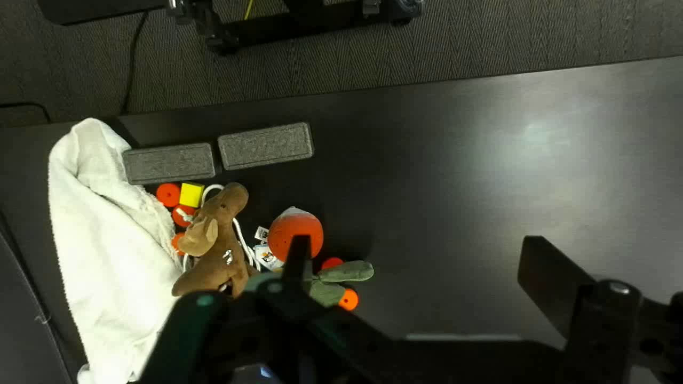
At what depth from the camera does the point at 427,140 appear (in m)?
0.558

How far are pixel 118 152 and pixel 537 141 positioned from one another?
60.4 centimetres

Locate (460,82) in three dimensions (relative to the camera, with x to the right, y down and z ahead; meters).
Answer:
(0.159, -0.153, 0.535)

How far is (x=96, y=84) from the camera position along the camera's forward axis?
1291mm

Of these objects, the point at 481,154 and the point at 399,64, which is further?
the point at 399,64

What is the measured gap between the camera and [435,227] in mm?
592

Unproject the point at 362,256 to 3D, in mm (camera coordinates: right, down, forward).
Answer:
(29, 97, 608)

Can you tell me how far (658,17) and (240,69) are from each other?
125.0cm

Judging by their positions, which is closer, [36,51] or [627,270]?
[627,270]

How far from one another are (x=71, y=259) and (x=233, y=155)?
0.303 meters

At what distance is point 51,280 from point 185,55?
0.842 meters

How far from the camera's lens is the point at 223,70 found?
1.245m

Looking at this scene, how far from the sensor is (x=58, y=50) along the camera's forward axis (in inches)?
50.00

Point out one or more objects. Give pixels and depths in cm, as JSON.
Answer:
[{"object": "brown plush animal", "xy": [213, 256], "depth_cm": 53.1}]

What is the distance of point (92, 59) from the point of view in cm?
127.1

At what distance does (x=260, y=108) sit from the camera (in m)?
0.554

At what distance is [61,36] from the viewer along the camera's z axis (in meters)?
1.257
